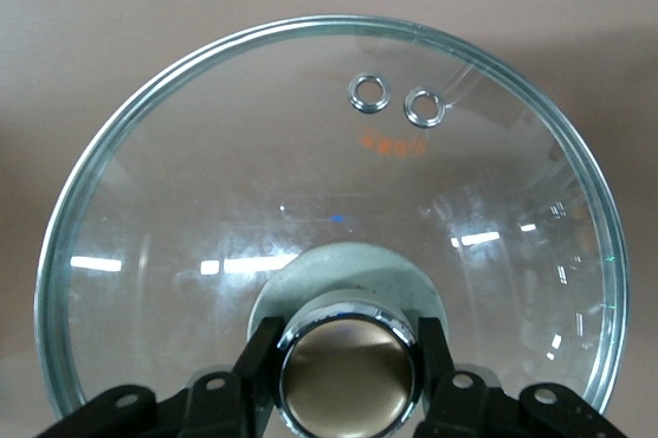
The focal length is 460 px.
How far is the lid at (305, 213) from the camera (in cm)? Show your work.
Real size: about 22.4 cm
Endpoints: (53, 216), (615, 211)
Apparent size = sqrt((615 - 53)^2 + (216 - 211)^2) = 562 px
Depth = focal length * real size / apparent size = 460 * 22.4 / 562 = 18.3 cm
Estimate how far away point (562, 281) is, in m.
0.196
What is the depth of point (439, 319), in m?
0.159
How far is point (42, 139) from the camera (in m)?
0.428
